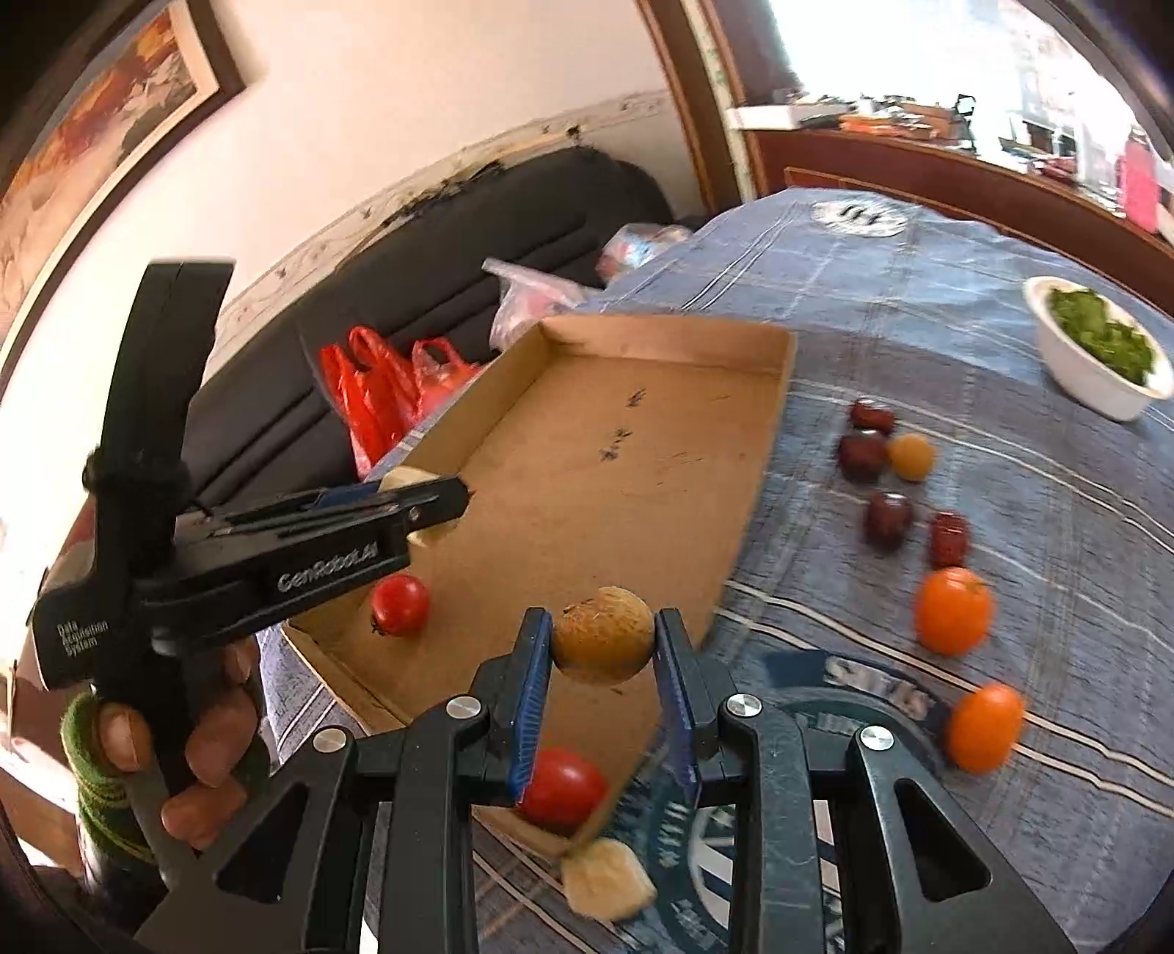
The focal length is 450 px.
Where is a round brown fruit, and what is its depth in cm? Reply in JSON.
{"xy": [603, 635], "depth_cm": 10.4}
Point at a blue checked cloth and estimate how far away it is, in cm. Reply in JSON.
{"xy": [954, 293], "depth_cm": 28.0}
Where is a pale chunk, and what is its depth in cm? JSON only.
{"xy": [608, 880], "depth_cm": 11.3}
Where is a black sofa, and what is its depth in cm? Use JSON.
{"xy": [477, 219], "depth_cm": 94.1}
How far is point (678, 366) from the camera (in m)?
0.308
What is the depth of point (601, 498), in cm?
24.8
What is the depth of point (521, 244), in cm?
98.9
